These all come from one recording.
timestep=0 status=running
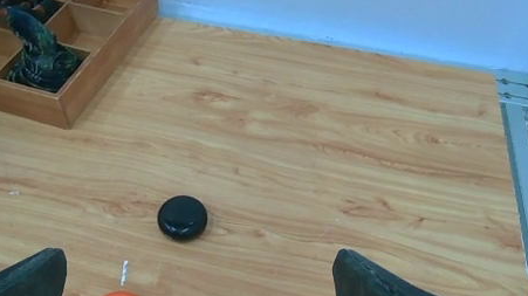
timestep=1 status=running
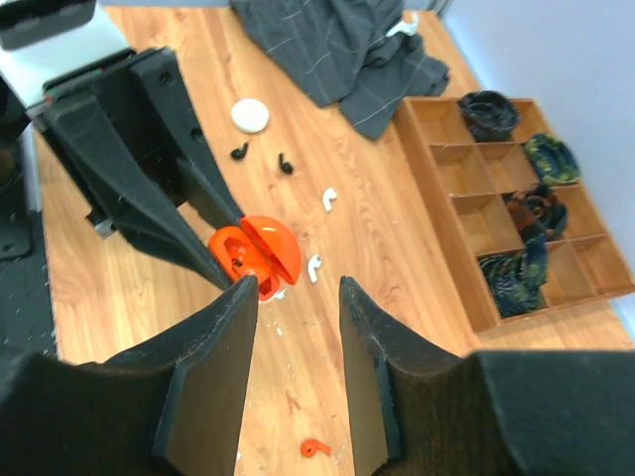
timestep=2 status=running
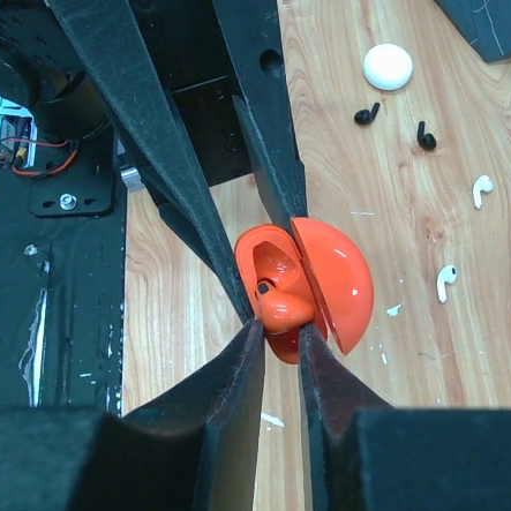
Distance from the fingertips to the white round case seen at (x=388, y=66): 38 centimetres.
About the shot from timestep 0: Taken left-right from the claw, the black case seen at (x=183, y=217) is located 3 centimetres to the left.
